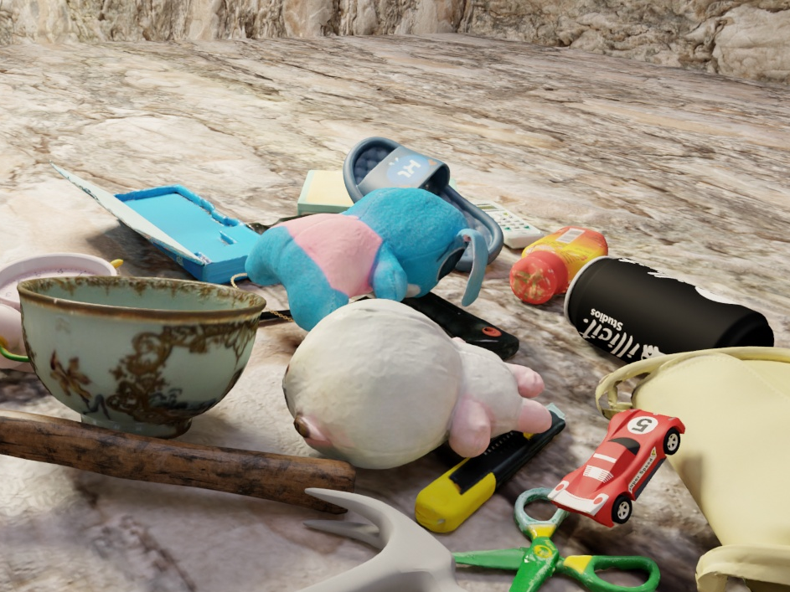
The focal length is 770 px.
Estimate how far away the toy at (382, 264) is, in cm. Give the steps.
Opposite edges: (247, 277), (485, 238)
True size across the view: about 21.0 cm
Size in the image = sqrt((485 - 247)^2 + (277 - 238)^2) = 241 px
Depth = focal length * true size / size in the image = 770 * 21.0 / 241 = 67.1 cm
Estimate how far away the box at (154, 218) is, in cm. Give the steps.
Opposite edges: (54, 165), (239, 274)
True size across the view: about 22.9 cm
Size in the image = sqrt((239 - 54)^2 + (274 - 165)^2) = 215 px
Depth = focal length * true size / size in the image = 770 * 22.9 / 215 = 82.0 cm
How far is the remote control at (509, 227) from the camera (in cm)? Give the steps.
Opposite edges: (474, 203), (535, 241)
True size across the view: about 8.6 cm
Size in the image = sqrt((535 - 474)^2 + (241 - 203)^2) = 72 px
Depth = focal length * true size / size in the image = 770 * 8.6 / 72 = 92.0 cm
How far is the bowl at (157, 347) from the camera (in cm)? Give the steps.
Opposite edges: (17, 285), (266, 305)
True size across the view: about 16.6 cm
Size in the image = sqrt((266 - 17)^2 + (305 - 285)^2) = 250 px
Depth = focal length * true size / size in the image = 770 * 16.6 / 250 = 51.1 cm
